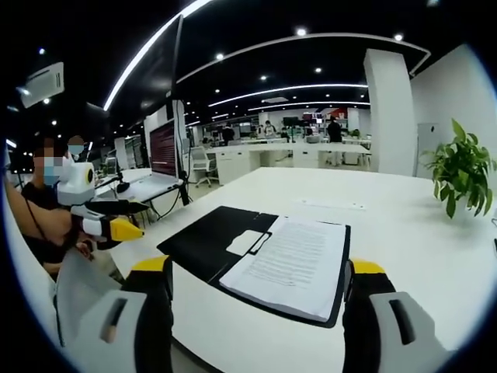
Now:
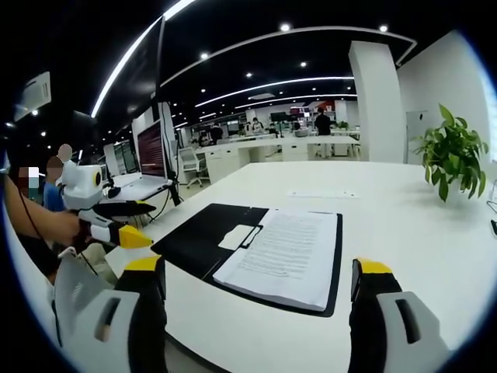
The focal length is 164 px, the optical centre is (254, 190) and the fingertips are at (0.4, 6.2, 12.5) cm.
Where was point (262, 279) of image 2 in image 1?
[268, 287]
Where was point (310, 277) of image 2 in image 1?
[315, 288]
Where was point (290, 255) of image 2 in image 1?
[296, 264]
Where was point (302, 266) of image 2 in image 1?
[308, 277]
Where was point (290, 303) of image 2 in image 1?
[294, 312]
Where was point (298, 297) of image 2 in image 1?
[302, 307]
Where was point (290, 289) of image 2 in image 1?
[295, 298]
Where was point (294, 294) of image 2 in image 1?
[299, 304]
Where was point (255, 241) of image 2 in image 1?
[264, 248]
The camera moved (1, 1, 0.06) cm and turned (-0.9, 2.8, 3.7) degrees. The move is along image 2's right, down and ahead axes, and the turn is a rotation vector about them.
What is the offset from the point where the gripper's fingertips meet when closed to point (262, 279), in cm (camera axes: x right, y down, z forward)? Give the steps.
Same point in image 1: (268, 287)
Lens distortion: too large to triangulate
Estimated depth: about 26.6 cm
Right of the camera: about 1.3 cm
Down from the camera: about 16.0 cm
From the fingertips = (right, down, depth) - fingertips = (1.3, 16.0, 26.6) - (0.4, 6.2, 12.5) = (0.9, 9.8, 14.1) cm
Between the fingers? no
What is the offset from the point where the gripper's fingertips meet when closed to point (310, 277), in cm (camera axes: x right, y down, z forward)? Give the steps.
Same point in image 1: (315, 288)
Lens distortion: too large to triangulate
Estimated depth: about 24.9 cm
Right of the camera: about 9.8 cm
Down from the camera: about 15.4 cm
From the fingertips = (right, down, depth) - fingertips = (9.8, 15.4, 24.9) - (0.4, 6.2, 12.5) = (9.4, 9.2, 12.4) cm
Between the fingers? no
